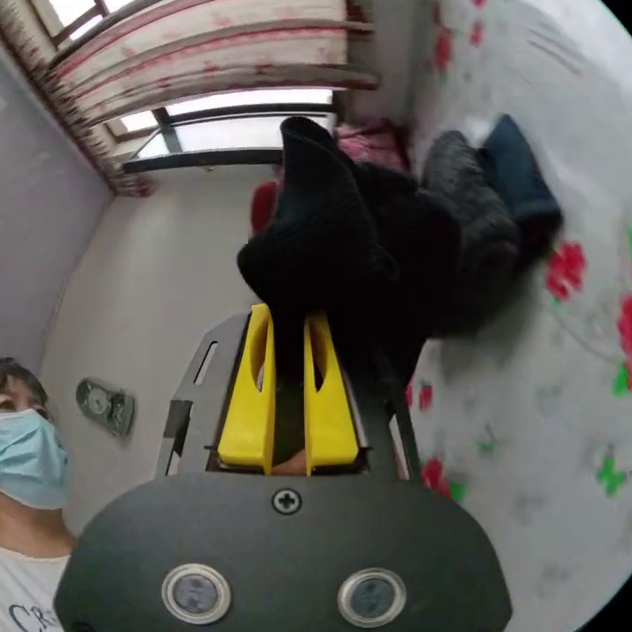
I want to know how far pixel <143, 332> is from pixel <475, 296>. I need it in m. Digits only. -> 1.67
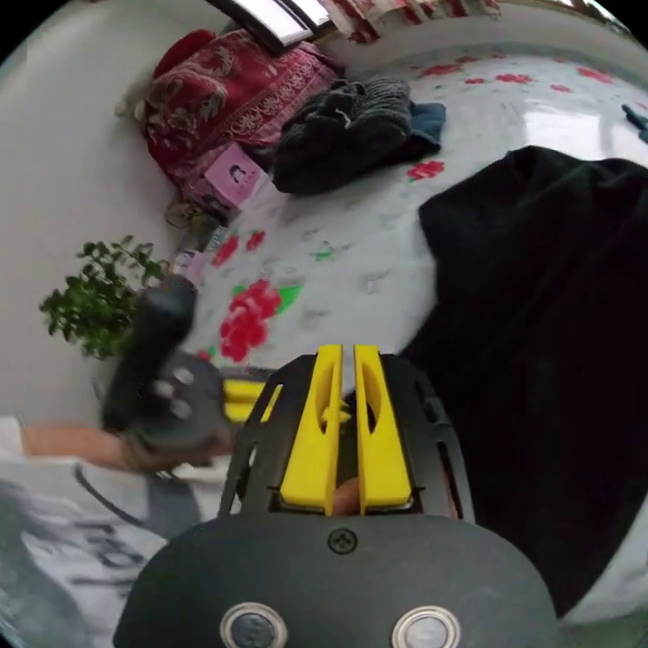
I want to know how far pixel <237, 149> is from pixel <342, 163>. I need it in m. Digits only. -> 0.56
